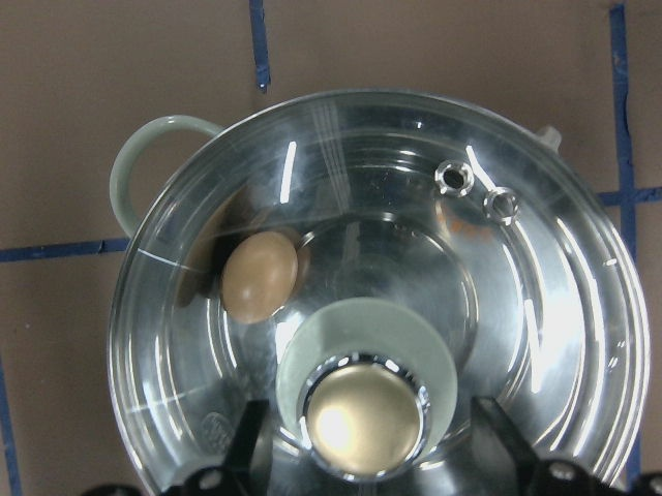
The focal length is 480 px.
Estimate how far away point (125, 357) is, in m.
0.23
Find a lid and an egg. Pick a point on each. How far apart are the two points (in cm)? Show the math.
Lid: pixel (391, 243), depth ≈ 30.1 cm
Egg: pixel (259, 281), depth ≈ 27.8 cm
Offset in the image plane ≈ 8.2 cm
Depth offset = 30.1 - 27.8 = 2.3 cm
Straight-line distance = sqrt(offset in the image plane^2 + depth offset^2) = sqrt(8.2^2 + 2.3^2) = 8.5 cm
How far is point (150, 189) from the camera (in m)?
0.35
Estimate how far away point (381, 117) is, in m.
0.22
